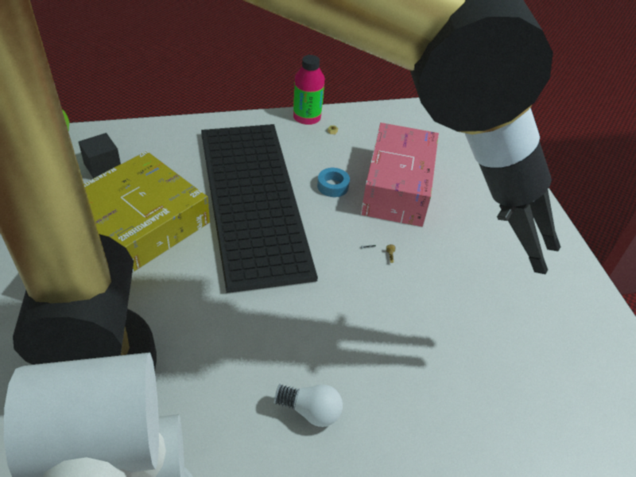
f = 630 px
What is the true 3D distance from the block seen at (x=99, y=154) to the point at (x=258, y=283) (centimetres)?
They're about 34.2 centimeters apart.
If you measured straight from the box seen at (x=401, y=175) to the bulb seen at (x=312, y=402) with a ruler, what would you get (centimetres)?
The distance is about 40.2 centimeters.
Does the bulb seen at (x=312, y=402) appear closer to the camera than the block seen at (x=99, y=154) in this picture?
Yes
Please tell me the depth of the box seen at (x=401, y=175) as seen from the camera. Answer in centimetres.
Estimated at 97.9 centimeters.
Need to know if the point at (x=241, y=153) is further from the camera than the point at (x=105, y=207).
Yes
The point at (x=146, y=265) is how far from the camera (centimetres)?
Looks like 90.8 centimeters.
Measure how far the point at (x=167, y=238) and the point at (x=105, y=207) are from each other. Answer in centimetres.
The distance is about 9.7 centimeters.
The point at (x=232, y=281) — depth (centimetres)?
Depth: 88.0 centimeters.
